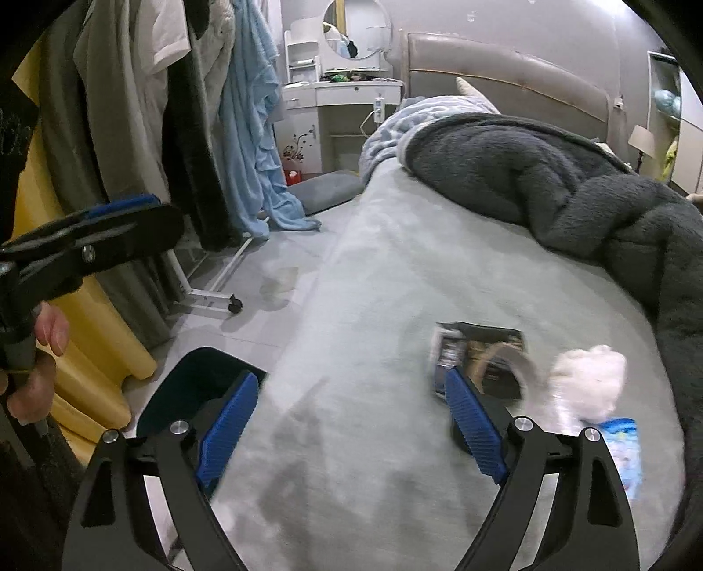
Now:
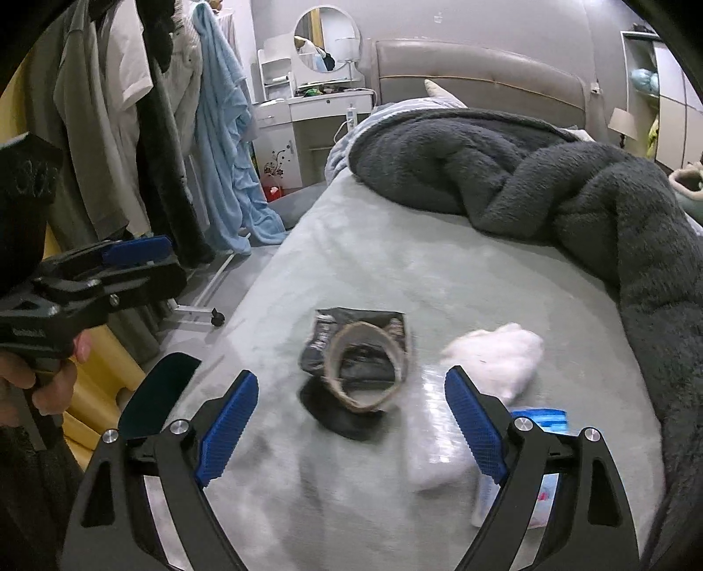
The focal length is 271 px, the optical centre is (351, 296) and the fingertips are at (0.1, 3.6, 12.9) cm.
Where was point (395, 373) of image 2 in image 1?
[521, 391]
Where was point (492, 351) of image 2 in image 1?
[604, 371]
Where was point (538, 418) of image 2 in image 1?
[621, 426]
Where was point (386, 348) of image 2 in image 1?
[515, 367]
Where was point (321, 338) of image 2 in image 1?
[448, 355]
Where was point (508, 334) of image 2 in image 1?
[611, 356]
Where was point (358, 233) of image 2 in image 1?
[434, 234]
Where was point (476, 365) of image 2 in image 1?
[592, 384]
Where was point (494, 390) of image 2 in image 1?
[602, 404]
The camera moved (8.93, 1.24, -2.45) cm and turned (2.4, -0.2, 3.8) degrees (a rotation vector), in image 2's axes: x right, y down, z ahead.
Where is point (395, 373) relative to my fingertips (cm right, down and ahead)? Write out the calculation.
Match in image 1: (521, 391)
Lens distortion: too large to triangulate
Depth by eye ≈ 16.4 cm
Right of the camera ≈ 2.8 cm
Down from the camera ≈ 4.8 cm
Offset = (right, down, depth) - fingertips = (2.8, 4.8, 16.4) - (0.1, 3.6, 12.9) = (2.7, 1.2, 3.5) cm
Between the fingers? no
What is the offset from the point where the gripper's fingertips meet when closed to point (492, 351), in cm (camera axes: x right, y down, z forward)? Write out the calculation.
Match in image 1: (604, 371)
Lens distortion: too large to triangulate
Depth by eye ≈ 13.6 cm
Right of the camera ≈ 8.0 cm
Down from the camera ≈ 3.1 cm
Offset = (right, down, depth) - fingertips = (8.0, 3.1, 13.6) - (0.1, 3.6, 12.9) = (7.9, -0.5, 0.7) cm
Between the fingers? no
